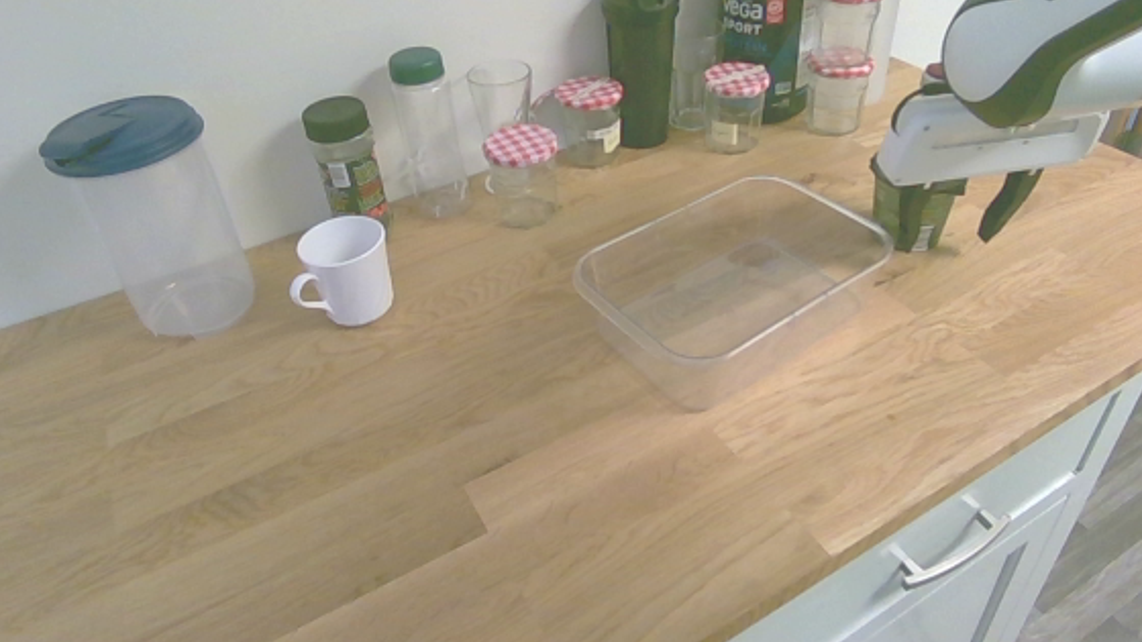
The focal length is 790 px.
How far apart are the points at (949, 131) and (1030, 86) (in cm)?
17.9
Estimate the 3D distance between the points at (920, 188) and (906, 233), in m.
0.069
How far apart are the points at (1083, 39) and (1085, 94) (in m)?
0.072
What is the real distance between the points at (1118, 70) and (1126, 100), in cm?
3.5
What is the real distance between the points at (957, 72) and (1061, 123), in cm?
22.7
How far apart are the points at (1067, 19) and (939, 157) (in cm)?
23.9
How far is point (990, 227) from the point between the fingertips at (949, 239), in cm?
4.1
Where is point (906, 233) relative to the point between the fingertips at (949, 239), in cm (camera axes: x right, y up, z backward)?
-5.0, 0.6, 1.6
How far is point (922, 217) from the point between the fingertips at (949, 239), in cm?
6.8
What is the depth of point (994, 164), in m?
0.716
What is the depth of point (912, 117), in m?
0.677
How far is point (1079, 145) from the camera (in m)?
0.719
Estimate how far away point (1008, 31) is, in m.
0.504
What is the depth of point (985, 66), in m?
0.522
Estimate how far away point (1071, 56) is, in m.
0.476
